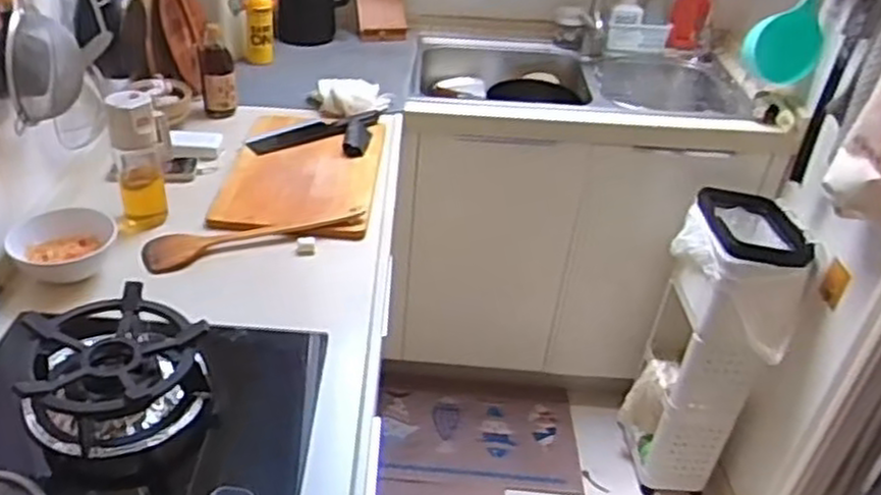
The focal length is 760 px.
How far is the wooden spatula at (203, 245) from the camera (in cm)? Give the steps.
Endpoints: (141, 259), (367, 212)
Physical span: about 37.4 cm
Span in pixels = sqrt((367 - 141)^2 + (259 - 212)^2) = 231 px
Distance = focal length * physical span / span in pixels = 760 * 37.4 / 231 = 123.0 cm
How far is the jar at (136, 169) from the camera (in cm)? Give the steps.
Endpoints: (126, 90), (152, 229)
Physical span: about 23.3 cm
Span in pixels = sqrt((152 - 126)^2 + (229 - 90)^2) = 141 px
Distance = focal length * physical span / span in pixels = 760 * 23.3 / 141 = 125.6 cm
